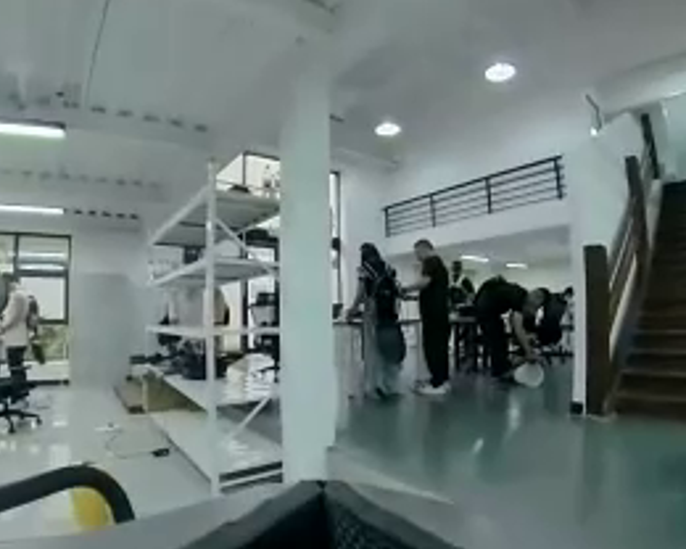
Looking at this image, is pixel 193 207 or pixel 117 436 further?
pixel 117 436

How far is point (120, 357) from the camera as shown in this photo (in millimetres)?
5612

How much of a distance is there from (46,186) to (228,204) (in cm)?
300.5

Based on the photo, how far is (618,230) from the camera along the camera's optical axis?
3.44 m

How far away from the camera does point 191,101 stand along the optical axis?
9.916 feet

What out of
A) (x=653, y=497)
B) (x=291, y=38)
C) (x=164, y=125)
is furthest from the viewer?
(x=164, y=125)

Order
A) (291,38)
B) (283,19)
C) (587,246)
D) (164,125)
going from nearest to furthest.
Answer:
(283,19)
(291,38)
(587,246)
(164,125)

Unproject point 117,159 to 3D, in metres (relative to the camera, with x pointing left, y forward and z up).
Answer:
(2.353, 3.783, 1.223)

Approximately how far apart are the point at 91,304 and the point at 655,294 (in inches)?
285.32

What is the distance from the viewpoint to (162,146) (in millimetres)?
3346

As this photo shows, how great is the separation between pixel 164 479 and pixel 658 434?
10.395 ft

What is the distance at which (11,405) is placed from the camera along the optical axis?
333.2 centimetres

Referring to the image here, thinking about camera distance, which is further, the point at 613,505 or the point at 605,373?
the point at 605,373

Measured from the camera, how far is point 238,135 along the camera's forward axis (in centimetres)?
309.0

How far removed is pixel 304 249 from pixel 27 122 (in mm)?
2208

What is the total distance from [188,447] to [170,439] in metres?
0.41

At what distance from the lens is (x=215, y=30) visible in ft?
7.21

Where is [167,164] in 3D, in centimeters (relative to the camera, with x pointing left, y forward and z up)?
(190.3, 407.4, 120.6)

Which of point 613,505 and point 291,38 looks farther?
point 291,38

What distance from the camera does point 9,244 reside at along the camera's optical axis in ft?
15.74

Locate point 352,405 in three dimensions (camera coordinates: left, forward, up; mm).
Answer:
(-84, 3397, -1147)

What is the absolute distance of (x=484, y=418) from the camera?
2.81 meters

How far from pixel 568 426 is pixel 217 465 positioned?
2.28 m
